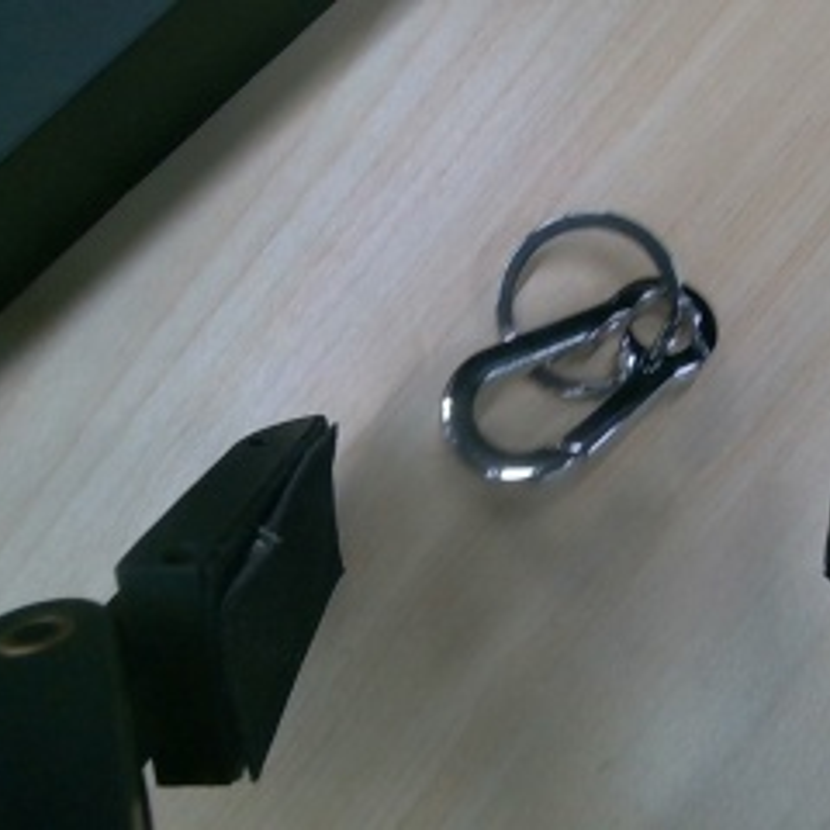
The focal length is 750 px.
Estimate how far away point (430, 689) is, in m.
0.124
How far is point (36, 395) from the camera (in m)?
0.116
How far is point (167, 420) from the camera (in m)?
0.119
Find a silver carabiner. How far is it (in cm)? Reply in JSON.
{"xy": [662, 364], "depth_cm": 12.7}
